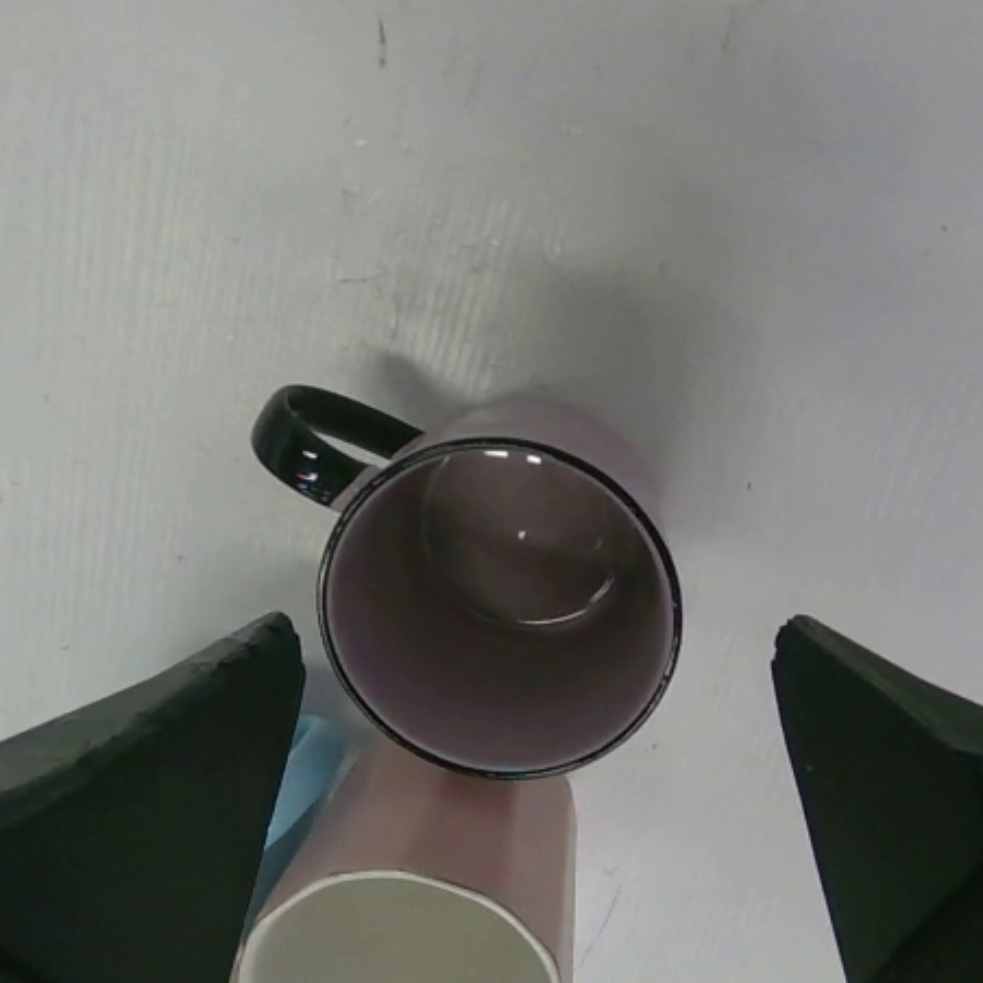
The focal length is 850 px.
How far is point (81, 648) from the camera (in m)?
0.32
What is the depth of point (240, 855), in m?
0.12
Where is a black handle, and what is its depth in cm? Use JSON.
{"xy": [293, 426], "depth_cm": 20.7}
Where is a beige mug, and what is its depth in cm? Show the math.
Position in the image: (415, 925)
Endpoints: (273, 892), (572, 892)
Size in pixels = 572 - 273 = 299 px
True size ≈ 7.7 cm
Depth = focal length * true size / size in pixels = 850 * 7.7 / 299 = 21.9 cm
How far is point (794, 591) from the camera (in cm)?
28.7
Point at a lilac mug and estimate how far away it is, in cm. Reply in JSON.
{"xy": [502, 609], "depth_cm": 29.2}
